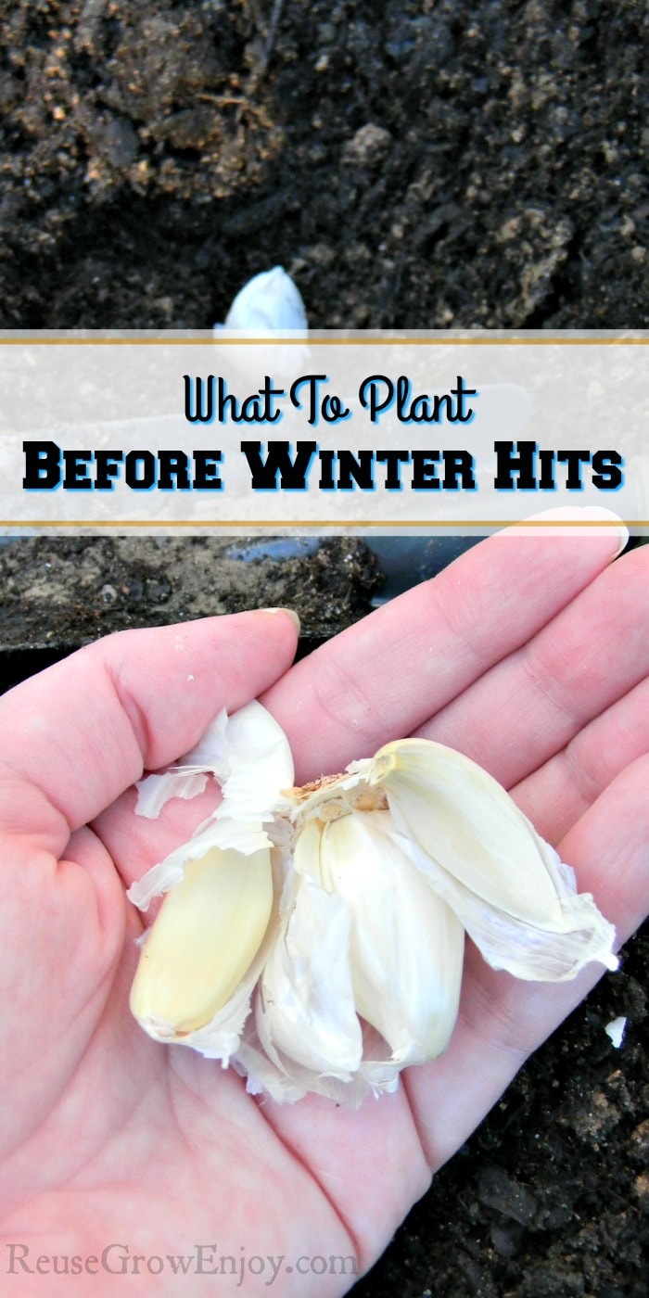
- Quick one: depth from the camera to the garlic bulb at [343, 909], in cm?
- 25.0 cm.
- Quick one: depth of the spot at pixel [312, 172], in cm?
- 34.3 cm.
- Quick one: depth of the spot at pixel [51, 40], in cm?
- 33.8 cm.
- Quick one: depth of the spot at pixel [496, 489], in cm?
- 32.3 cm.
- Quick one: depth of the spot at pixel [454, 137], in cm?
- 33.9 cm.
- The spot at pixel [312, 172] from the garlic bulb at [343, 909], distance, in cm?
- 17.0 cm.
